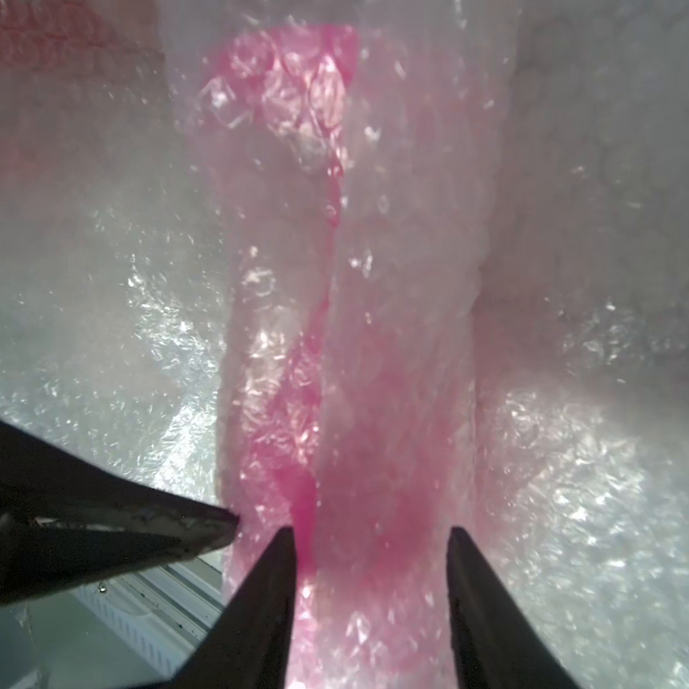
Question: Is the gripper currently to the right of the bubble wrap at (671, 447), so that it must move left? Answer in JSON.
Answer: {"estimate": false}

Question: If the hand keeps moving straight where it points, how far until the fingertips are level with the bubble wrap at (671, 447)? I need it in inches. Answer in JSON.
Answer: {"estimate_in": 1.4}

